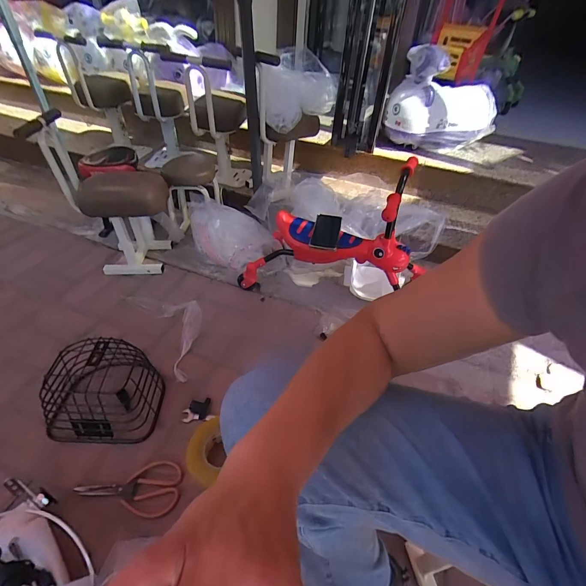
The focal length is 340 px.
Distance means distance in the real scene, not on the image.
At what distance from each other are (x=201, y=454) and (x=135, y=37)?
5.565 feet

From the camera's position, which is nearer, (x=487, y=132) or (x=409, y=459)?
(x=409, y=459)

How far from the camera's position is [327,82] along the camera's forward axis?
110.1 centimetres

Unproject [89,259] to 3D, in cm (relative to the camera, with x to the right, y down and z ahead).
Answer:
(-72.0, -11.9, 119.9)

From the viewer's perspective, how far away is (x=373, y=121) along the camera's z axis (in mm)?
1291

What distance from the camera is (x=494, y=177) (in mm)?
1229

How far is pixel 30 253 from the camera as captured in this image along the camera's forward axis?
1.21m

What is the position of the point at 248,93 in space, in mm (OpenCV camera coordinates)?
(-157, -710, 1204)

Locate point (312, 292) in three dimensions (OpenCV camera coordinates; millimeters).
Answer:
(64, -2, 1136)

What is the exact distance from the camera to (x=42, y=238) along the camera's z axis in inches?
50.81

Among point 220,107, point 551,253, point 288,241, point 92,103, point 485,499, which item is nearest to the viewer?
point 551,253

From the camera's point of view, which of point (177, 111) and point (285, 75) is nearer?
point (285, 75)

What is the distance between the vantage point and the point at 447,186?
1287mm

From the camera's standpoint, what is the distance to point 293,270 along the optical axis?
1.20 metres

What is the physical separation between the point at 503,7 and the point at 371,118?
0.83 metres

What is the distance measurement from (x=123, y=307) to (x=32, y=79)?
997mm

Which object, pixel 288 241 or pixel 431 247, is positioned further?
pixel 431 247

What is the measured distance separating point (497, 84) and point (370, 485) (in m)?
2.03

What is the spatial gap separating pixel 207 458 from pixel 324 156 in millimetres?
1147

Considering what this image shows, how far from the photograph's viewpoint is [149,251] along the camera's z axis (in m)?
1.25

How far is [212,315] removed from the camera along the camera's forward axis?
3.405 feet

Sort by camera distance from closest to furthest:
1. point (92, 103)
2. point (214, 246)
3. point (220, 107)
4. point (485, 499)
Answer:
point (485, 499), point (214, 246), point (220, 107), point (92, 103)

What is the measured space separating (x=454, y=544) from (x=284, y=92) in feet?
3.91
